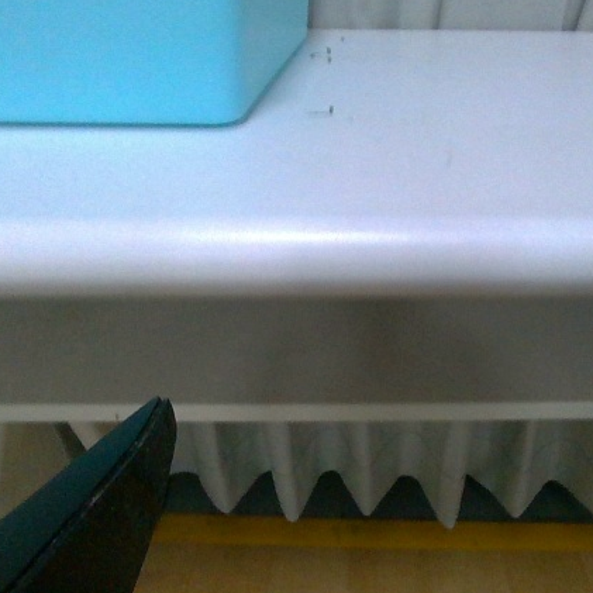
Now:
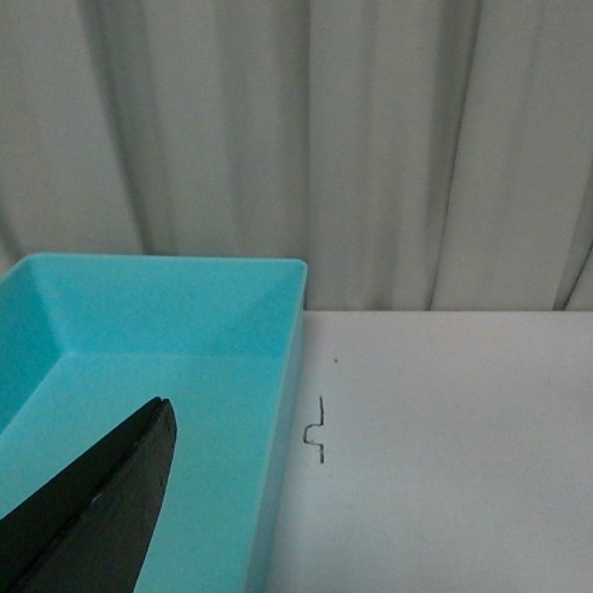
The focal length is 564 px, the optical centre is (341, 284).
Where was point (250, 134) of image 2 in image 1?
hidden
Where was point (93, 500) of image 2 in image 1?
on the gripper
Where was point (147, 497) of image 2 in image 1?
on the gripper
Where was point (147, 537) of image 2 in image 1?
on the gripper
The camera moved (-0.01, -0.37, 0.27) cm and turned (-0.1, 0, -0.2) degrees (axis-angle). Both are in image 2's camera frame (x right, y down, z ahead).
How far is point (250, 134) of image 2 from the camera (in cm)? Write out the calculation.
In image 1: hidden, so can't triangulate
Depth ≈ 47.6 cm
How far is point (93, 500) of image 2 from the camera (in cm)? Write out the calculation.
In image 1: it moves with the camera, so can't triangulate
Depth ≈ 7.3 cm
